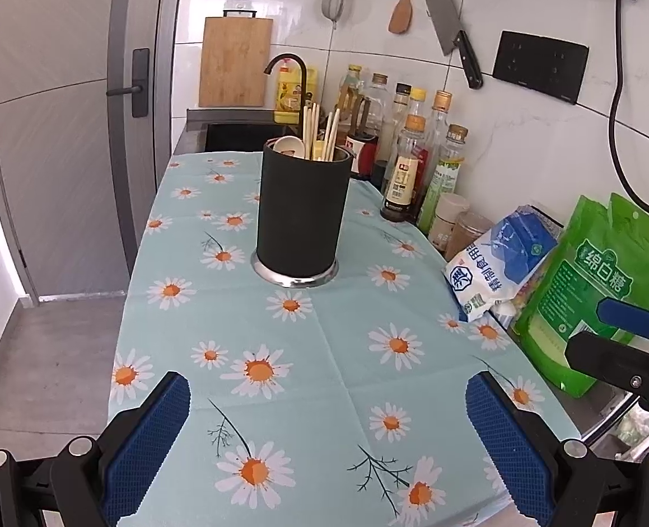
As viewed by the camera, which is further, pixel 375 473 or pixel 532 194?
pixel 532 194

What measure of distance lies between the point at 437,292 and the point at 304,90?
0.968 meters

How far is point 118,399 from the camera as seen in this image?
26.0 centimetres

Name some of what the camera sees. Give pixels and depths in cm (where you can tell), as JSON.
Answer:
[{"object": "pale spoon", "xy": [287, 145]}, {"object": "wooden cutting board", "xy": [234, 63], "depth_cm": 111.1}, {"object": "daisy-print tablecloth", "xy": [329, 354], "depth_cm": 35.0}, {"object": "black cylindrical utensil holder", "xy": [301, 211], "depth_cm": 38.7}, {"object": "strainer", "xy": [332, 1], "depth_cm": 96.4}, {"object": "cleaver", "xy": [452, 35], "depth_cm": 52.4}]

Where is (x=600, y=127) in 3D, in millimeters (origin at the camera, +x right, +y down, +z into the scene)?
(343, -176, 306)

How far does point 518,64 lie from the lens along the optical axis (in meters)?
0.405

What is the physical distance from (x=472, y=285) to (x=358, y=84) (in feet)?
2.019

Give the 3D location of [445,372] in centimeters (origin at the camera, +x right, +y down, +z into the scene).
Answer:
(13.1, 11.8, 34.6)

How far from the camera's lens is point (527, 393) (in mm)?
328

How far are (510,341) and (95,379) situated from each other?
147.4 centimetres

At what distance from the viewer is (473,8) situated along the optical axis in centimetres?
46.8

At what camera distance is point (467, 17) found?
1.601ft

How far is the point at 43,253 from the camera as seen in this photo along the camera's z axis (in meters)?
1.284

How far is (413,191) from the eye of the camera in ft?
2.050

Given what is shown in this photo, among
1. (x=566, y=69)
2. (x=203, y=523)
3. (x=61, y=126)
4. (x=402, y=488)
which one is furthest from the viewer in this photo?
(x=61, y=126)

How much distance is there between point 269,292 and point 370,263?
0.542 ft

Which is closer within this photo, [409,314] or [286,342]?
[286,342]

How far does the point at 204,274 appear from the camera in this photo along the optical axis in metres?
0.430
